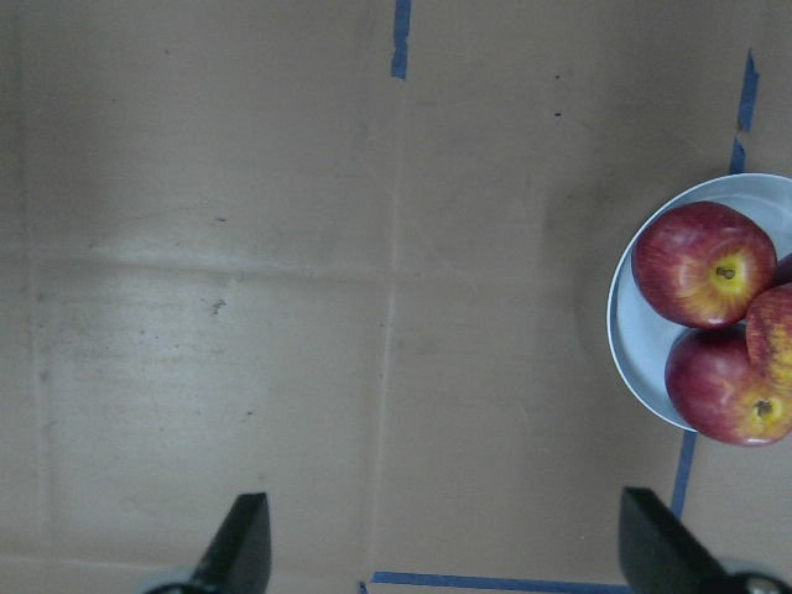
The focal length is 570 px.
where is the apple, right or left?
Right

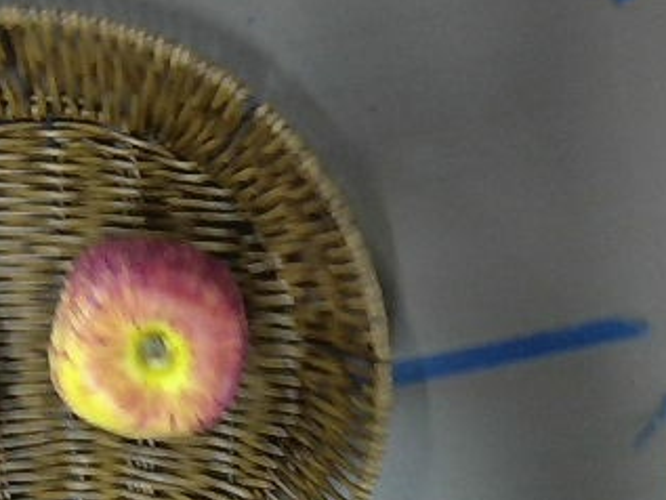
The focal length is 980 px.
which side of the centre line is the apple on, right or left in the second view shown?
Left

